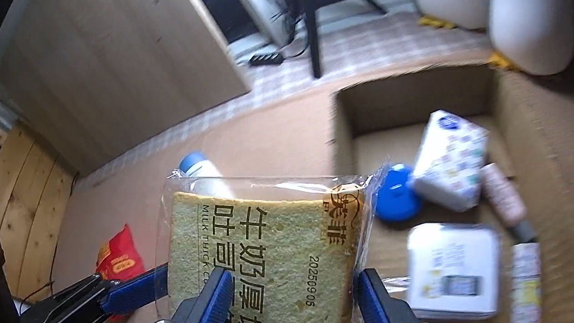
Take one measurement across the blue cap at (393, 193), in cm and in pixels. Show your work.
Real size ≈ 4.2 cm
Edges: (388, 173), (402, 221)
Size in the image = √((402 - 388)² + (221 - 173)²) = 50 px
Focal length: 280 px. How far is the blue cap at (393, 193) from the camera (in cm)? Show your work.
Distance from the camera = focal length × real size / size in the image = 280 × 4.2 / 50 = 23.5 cm
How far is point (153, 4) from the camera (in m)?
0.29
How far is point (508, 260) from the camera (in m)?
0.17
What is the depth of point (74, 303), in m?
0.13
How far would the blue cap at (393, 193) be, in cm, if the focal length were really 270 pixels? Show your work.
Distance from the camera = focal length × real size / size in the image = 270 × 4.2 / 50 = 22.7 cm
